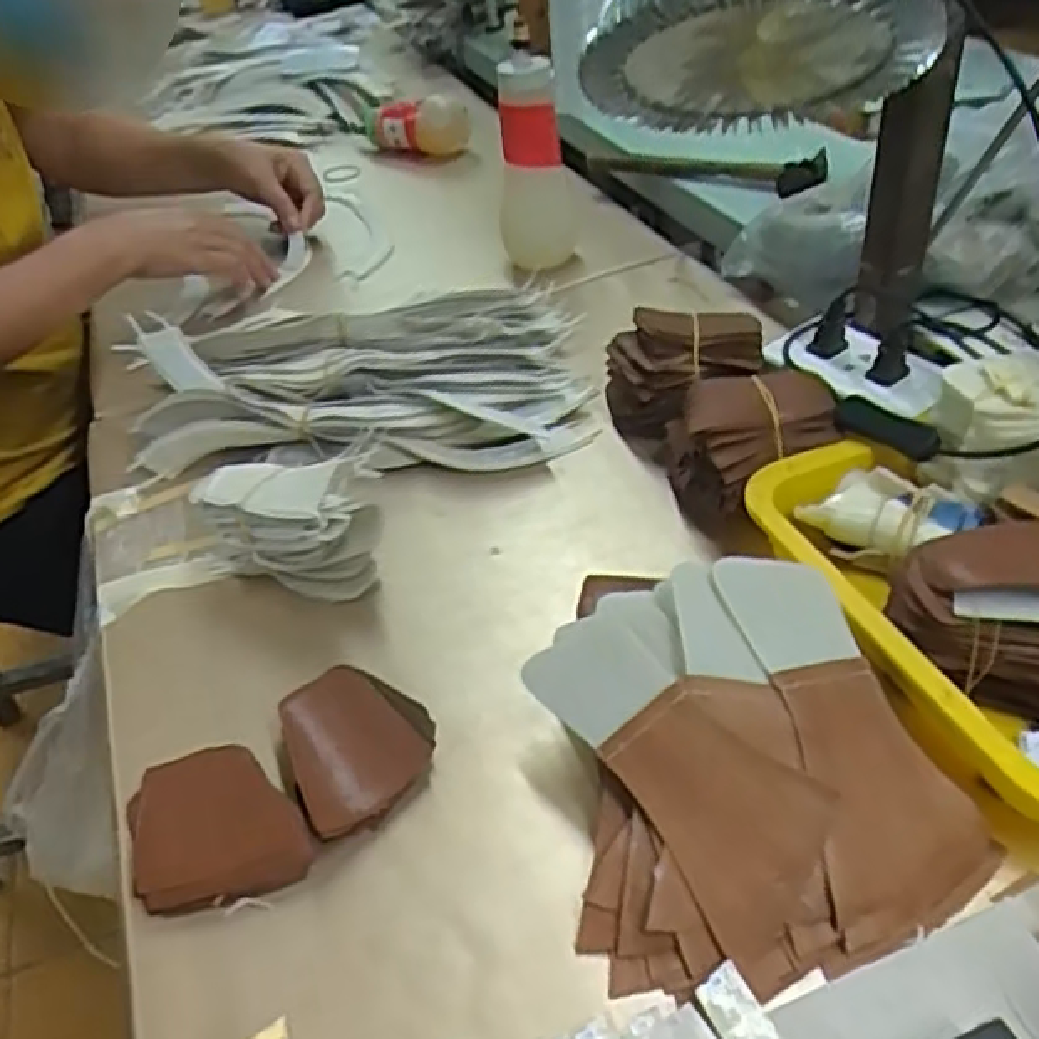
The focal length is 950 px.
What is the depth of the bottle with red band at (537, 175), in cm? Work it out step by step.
Endpoints: (534, 56), (538, 272)
Physical size ~ 19.7 cm
Size in the image = sqrt((538 - 534)**2 + (272 - 56)**2) = 216 px
Distance = focal length * physical size / size in the image = 950 * 19.7 / 216 = 86.6 cm
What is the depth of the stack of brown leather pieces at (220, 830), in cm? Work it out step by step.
Endpoints: (129, 833), (310, 833)
Physical size ~ 8.4 cm
Size in the image = 310 - 129 = 181 px
Distance = focal length * physical size / size in the image = 950 * 8.4 / 181 = 44.1 cm
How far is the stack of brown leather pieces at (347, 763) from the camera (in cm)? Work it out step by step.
Endpoints: (286, 780), (423, 706)
Physical size ~ 7.6 cm
Size in the image = sqrt((423 - 286)**2 + (780 - 706)**2) = 156 px
Distance = focal length * physical size / size in the image = 950 * 7.6 / 156 = 46.3 cm
